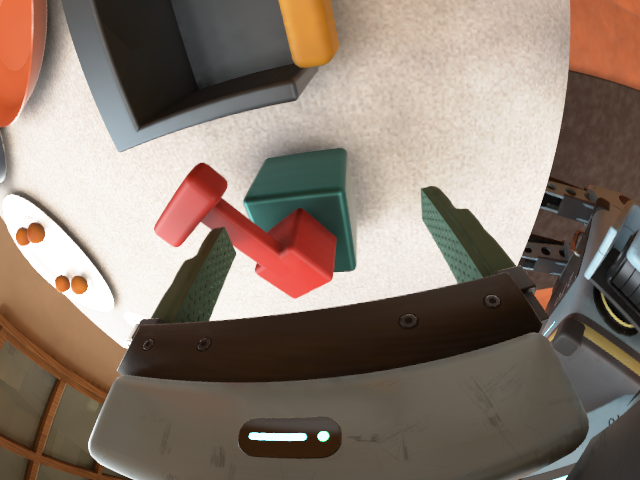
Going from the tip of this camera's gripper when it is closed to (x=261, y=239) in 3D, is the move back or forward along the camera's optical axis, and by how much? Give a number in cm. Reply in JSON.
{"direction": "forward", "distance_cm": 1.9}

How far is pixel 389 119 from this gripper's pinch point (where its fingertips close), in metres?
0.126

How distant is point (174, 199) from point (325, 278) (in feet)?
0.356

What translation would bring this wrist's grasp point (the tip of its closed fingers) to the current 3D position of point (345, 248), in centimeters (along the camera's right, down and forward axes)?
(1.9, 1.7, 7.4)

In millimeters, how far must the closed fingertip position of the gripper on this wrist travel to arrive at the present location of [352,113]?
118

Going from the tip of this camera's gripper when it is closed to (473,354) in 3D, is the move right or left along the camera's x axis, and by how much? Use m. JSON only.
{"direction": "right", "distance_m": 0.029}

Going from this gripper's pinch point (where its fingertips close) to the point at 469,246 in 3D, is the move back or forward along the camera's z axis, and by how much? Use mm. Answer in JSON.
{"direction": "back", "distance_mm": 60}

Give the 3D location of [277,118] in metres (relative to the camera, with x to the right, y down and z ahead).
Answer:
(-0.037, -0.106, 0.225)

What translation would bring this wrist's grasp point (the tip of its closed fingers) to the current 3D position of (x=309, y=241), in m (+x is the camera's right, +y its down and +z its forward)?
(-0.008, 0.011, 0.037)

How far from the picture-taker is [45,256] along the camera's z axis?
0.449 meters

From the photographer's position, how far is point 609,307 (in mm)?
261

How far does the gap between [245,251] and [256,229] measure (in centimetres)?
1.7

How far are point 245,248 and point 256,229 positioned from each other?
15 mm

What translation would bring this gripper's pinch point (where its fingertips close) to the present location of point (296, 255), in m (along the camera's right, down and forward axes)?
(-0.016, 0.020, 0.023)

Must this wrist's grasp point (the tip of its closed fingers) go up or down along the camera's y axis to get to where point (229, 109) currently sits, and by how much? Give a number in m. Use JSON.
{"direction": "up", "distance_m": 0.059}

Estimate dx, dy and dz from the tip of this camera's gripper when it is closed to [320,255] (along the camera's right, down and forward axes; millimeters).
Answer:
(-1, 20, 39)

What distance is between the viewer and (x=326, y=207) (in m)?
0.200

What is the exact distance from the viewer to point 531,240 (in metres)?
0.735

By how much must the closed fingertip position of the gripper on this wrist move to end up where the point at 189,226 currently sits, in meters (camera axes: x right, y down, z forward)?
(-0.075, 0.002, -0.006)

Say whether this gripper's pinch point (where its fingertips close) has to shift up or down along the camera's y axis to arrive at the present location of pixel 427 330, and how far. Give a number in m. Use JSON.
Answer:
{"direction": "down", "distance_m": 0.029}
